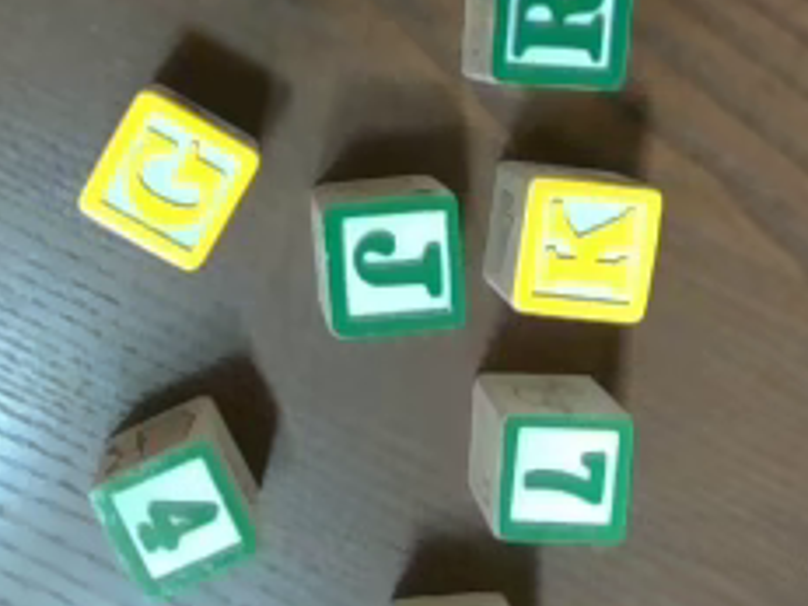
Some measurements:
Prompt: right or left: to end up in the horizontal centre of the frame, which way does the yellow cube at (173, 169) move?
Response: right

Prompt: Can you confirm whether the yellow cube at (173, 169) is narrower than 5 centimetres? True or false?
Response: true

